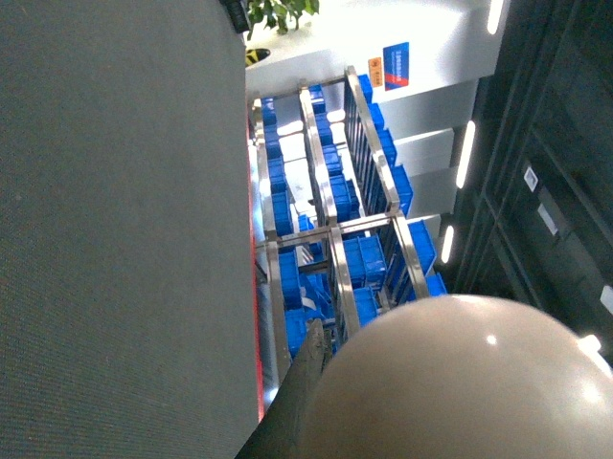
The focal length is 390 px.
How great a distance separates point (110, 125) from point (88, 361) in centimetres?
22.1

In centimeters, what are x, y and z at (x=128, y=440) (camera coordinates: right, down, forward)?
(-15.0, 16.2, 30.6)

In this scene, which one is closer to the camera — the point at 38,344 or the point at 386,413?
the point at 386,413

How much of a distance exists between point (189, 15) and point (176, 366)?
644 millimetres

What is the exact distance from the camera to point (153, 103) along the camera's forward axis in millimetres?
479

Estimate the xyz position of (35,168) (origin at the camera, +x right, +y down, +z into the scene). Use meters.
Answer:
(-0.192, -0.049, 0.261)

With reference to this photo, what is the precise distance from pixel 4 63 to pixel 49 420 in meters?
0.234

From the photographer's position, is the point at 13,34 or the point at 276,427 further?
the point at 13,34

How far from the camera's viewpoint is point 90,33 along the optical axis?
14.24 inches

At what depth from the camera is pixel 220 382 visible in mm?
533

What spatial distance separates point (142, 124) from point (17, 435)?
1.086 ft

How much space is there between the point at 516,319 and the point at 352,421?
0.039 metres

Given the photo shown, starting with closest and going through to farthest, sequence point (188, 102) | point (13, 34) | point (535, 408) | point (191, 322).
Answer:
1. point (535, 408)
2. point (13, 34)
3. point (191, 322)
4. point (188, 102)

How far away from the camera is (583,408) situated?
6.3cm

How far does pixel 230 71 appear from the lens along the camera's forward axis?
966 mm

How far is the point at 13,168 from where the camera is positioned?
243 millimetres

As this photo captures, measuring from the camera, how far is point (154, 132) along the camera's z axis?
46.6 centimetres

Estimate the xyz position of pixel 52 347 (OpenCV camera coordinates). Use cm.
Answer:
(-17.0, 7.0, 24.6)

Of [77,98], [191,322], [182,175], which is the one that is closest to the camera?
[77,98]

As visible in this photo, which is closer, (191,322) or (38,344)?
(38,344)

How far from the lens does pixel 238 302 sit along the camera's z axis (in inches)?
27.56

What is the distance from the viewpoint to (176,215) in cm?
49.0
